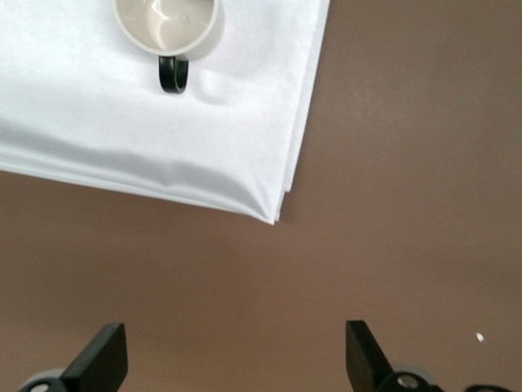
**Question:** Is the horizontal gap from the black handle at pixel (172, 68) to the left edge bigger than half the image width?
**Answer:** no

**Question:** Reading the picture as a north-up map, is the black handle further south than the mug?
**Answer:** yes

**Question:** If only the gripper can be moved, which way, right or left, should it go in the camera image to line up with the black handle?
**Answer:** left

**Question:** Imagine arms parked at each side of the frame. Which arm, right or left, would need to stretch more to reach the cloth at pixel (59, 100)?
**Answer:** right

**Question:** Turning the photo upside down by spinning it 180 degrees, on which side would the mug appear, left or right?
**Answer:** right

